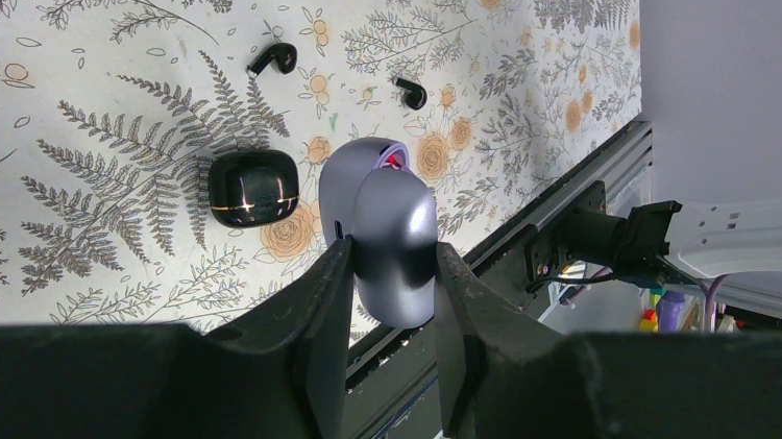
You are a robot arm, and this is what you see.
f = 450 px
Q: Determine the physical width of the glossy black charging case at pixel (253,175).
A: approx. 51 mm
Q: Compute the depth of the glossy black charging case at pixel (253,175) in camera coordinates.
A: approx. 252 mm
